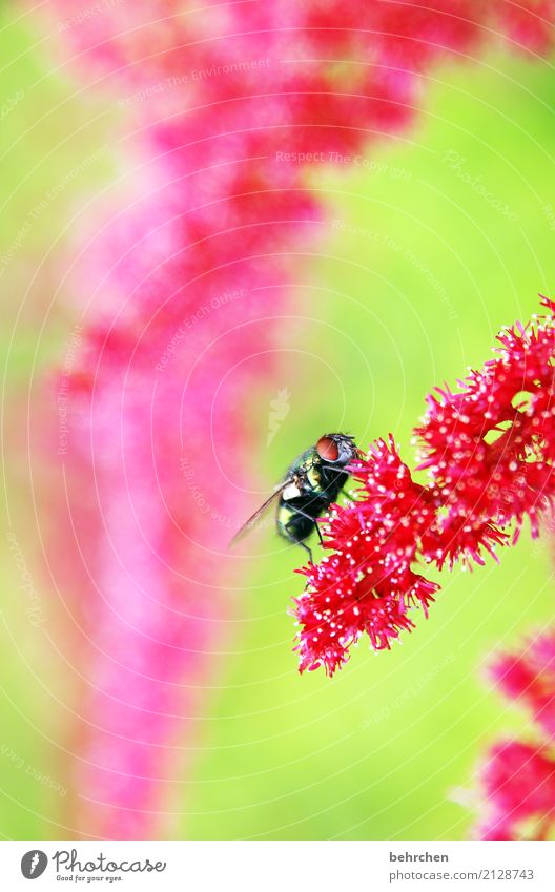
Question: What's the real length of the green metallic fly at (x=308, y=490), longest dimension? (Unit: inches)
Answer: Best guess, 0.4 in.

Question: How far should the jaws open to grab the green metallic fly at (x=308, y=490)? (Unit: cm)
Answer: About 0.4 cm across.

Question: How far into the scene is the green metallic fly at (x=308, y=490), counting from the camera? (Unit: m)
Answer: Looks like 0.069 m.

